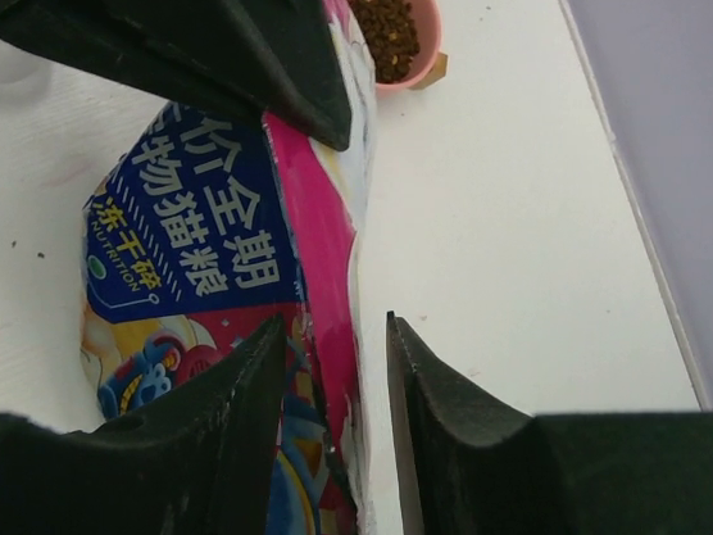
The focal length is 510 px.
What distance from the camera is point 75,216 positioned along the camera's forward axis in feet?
1.185

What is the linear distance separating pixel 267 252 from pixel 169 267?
0.048 meters

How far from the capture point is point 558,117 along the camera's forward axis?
1.934ft

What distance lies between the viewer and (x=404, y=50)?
17.65 inches

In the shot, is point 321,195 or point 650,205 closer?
point 321,195

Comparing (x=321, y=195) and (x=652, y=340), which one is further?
(x=652, y=340)

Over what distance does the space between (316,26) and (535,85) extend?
0.526 m

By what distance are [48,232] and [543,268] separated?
0.482m

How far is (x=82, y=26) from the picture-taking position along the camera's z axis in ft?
0.304

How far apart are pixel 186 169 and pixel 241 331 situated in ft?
0.211

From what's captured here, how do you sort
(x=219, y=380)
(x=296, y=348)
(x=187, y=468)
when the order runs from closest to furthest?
(x=187, y=468) → (x=219, y=380) → (x=296, y=348)

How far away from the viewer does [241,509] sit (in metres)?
0.088

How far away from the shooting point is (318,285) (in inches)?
4.97

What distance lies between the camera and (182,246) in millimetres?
193

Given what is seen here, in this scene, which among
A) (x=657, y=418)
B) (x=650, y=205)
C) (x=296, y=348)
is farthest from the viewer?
(x=650, y=205)

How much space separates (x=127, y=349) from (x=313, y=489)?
12.1 centimetres

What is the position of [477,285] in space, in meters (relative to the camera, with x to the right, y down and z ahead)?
(0.126, 0.019, 0.526)

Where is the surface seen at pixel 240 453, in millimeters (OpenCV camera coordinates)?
(-20, 32, 88)

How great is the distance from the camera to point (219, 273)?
19.1 centimetres

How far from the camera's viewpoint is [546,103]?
1.912 feet

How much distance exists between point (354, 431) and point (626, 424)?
0.110 metres

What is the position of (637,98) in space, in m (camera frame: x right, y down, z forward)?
(0.340, -0.204, 0.600)

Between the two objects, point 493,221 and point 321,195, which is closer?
point 321,195
